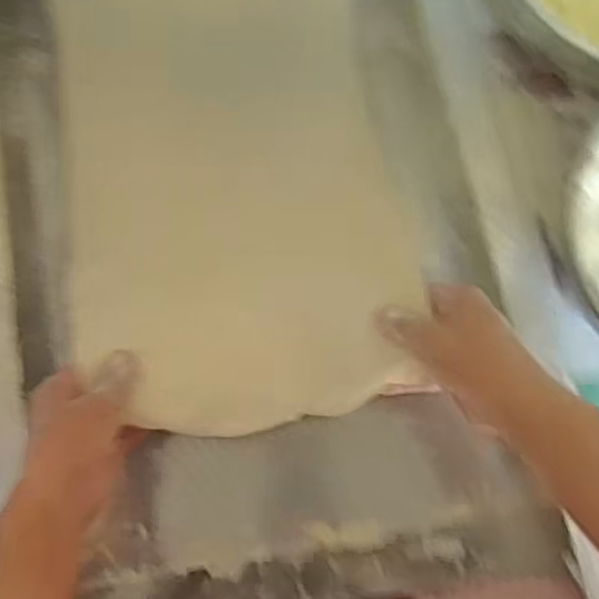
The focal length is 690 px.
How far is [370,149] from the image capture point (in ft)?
2.011

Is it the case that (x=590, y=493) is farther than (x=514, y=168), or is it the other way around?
(x=514, y=168)

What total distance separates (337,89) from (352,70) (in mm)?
21

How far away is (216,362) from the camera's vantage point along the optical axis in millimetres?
553

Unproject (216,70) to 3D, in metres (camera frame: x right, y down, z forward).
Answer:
(-0.076, -0.207, 0.599)

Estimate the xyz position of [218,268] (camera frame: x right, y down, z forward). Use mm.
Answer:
(-74, -29, 602)

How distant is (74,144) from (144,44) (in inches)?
4.26

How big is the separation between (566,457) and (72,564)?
0.941 ft

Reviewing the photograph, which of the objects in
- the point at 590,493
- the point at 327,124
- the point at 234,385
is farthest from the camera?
the point at 327,124

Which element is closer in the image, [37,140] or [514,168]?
[514,168]

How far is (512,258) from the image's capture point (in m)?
0.544

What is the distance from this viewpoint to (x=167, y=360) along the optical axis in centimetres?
54.7

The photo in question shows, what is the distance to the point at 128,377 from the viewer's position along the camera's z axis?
1.562 feet

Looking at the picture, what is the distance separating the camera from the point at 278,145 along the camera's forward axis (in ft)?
2.018

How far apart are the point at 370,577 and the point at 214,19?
471mm

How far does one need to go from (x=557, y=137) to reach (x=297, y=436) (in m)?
0.634

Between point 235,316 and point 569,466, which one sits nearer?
point 569,466

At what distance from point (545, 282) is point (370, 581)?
0.857 ft

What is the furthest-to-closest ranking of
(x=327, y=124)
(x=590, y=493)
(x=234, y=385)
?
1. (x=327, y=124)
2. (x=234, y=385)
3. (x=590, y=493)

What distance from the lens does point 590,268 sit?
1.571ft

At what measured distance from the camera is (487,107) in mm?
558

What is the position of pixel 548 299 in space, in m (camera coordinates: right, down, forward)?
(0.186, -0.003, 0.545)

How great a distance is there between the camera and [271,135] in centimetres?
61.4
